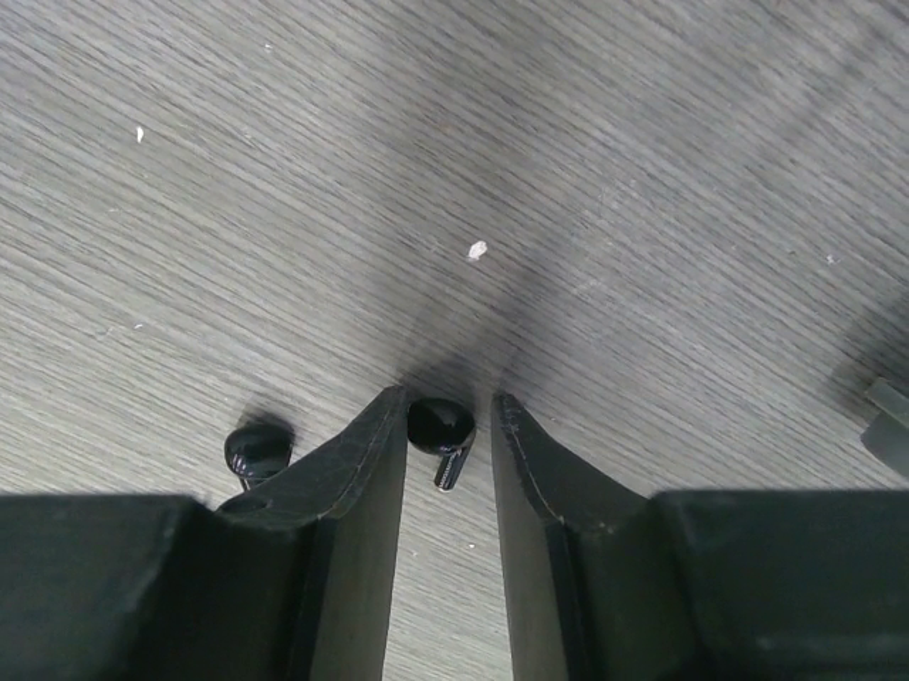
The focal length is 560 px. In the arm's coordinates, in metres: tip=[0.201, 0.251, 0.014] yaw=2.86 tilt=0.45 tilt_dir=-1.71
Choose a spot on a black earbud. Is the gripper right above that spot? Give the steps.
Black earbud: pixel (438, 423)
Where the gripper would land: (446, 406)
Offset right in the image ≈ -0.002 m
Offset up in the image ≈ -0.002 m
Image right, in the arm's axes = (cos(yaw), sin(yaw)) = (cos(2.86), sin(2.86)) = (-0.961, 0.278)
Image up, in the arm's axes = (-sin(yaw), cos(yaw)) = (-0.278, -0.961)
Move = offset right × image right + offset up × image up = -0.002 × (-0.961, 0.278) + (-0.002) × (-0.278, -0.961) = (0.002, 0.001) m
Goal = tip + move = (0.201, 0.251) + (0.002, 0.001) = (0.203, 0.252) m
Length of the move = √(0.002² + 0.001²) = 0.002 m
Lined up (within 0.02 m)? 0.002 < 0.02, so yes
